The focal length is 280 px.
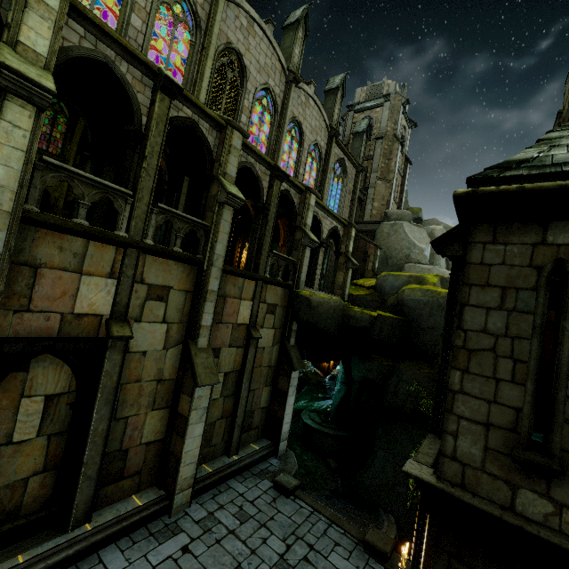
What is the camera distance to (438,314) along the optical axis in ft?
52.6

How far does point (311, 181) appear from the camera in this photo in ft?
76.4

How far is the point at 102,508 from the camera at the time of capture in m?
8.73

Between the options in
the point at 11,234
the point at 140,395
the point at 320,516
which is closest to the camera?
the point at 11,234

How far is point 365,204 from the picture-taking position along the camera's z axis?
97.7 feet

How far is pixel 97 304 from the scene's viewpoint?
8.03 m

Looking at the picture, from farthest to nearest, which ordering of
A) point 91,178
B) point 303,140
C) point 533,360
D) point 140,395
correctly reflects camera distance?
point 303,140
point 140,395
point 91,178
point 533,360

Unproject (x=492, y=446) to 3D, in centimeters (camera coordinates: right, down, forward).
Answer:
(277, 217, 380)

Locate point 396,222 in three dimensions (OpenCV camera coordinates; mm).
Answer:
(10581, -5813, 26766)

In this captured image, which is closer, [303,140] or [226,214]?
[226,214]

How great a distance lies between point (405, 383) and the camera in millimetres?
15484

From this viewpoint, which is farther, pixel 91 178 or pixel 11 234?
pixel 91 178

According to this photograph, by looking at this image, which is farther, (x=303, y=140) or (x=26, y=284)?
(x=303, y=140)

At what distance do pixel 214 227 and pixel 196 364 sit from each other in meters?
5.01

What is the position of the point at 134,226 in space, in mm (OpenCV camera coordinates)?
(-4533, -1762, 8609)

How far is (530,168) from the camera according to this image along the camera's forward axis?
414 cm

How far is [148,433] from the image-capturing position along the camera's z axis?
9.68 metres

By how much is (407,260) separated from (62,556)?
26352 millimetres

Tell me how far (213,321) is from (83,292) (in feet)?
15.6

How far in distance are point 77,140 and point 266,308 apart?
21.9m

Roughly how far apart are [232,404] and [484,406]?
10.9 metres

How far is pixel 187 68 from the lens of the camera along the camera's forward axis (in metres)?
13.0

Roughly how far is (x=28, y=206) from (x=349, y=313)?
14141mm
